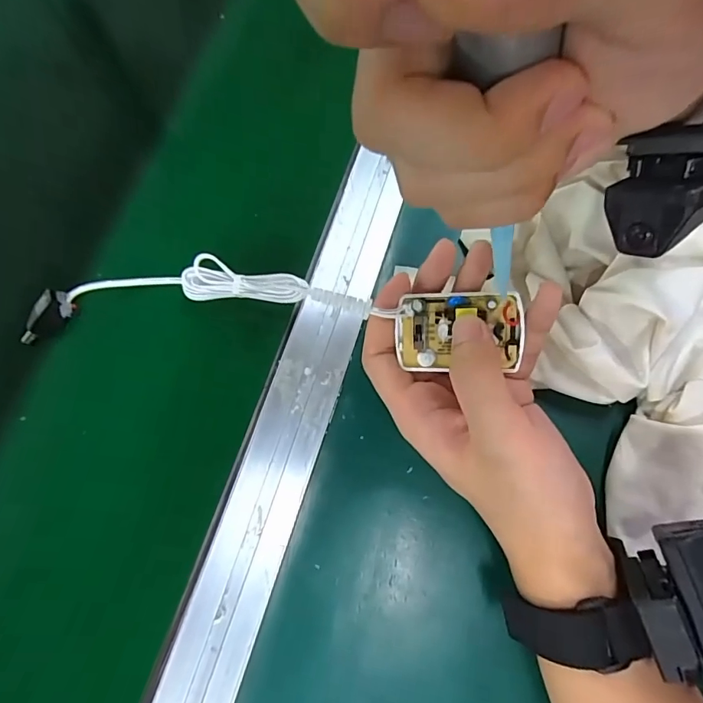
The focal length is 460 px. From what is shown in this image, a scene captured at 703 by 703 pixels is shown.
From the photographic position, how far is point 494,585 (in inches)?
9.86

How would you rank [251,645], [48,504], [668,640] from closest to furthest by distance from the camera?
[668,640] < [251,645] < [48,504]

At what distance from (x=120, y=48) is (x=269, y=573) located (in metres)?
0.67

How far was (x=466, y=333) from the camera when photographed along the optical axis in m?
0.20

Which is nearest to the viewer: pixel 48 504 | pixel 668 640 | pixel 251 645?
pixel 668 640

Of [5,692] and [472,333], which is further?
[5,692]

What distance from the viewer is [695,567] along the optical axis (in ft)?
0.58

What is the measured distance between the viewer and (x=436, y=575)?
0.25m

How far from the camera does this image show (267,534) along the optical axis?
25.9 cm

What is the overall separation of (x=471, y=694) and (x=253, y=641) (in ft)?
0.37

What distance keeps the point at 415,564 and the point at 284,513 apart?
7.8 cm

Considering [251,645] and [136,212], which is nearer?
[251,645]

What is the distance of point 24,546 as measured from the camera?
567 mm

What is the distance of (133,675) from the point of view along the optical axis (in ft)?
2.32

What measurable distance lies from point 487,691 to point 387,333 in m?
0.19

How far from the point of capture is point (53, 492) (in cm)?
60.7

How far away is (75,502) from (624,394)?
652 mm

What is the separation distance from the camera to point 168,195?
2.055ft

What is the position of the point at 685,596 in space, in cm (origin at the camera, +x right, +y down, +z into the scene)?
(12.5, 9.2, 17.2)

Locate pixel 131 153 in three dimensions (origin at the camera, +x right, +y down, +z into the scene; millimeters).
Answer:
(-293, -263, 610)

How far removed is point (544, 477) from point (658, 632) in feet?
0.23

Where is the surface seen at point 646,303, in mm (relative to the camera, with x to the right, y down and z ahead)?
(147, -24, 229)

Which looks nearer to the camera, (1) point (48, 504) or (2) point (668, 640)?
(2) point (668, 640)
